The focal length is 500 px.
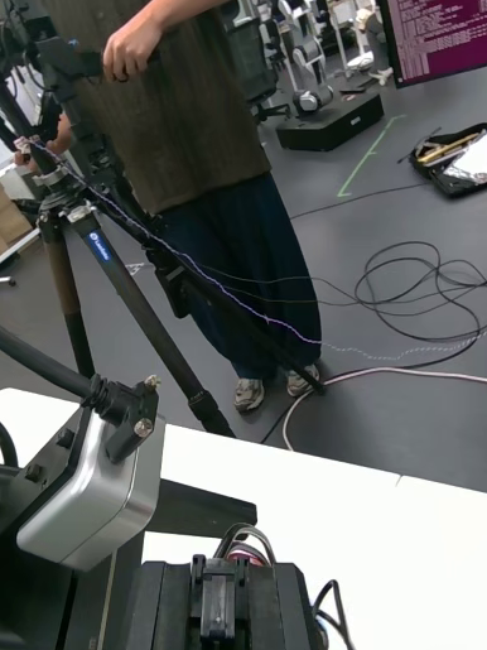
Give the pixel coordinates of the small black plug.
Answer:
(220, 600)

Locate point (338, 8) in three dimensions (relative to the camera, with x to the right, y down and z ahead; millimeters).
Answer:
(796, -2653, 4208)

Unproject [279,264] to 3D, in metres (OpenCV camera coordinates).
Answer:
(0.099, -0.167, 1.386)

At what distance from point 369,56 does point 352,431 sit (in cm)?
380.4

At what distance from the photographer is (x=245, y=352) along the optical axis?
1.715 meters

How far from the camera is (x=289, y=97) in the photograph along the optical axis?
418.9cm

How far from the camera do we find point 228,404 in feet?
6.267

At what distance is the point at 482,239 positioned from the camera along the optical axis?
2.116 meters

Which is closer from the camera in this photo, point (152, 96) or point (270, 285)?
point (152, 96)

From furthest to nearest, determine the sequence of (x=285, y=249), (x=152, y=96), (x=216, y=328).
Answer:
(x=216, y=328)
(x=285, y=249)
(x=152, y=96)

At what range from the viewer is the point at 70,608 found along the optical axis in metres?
0.166

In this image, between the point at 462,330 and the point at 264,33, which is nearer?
the point at 462,330

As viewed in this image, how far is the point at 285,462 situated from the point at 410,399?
1.104m

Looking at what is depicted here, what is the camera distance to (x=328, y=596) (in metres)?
0.448

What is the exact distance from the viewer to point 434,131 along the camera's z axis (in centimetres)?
320.1

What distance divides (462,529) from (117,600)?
38.4 cm

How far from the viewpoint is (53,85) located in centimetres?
76.1

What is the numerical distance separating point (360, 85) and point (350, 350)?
304.1 centimetres
